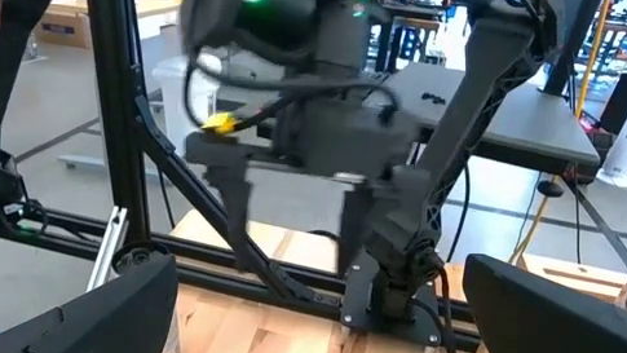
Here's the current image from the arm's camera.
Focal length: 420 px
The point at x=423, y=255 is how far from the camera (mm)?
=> 490 mm
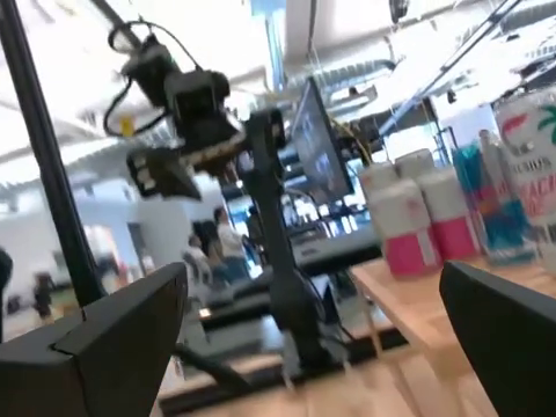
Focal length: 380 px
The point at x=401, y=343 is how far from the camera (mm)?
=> 665 mm
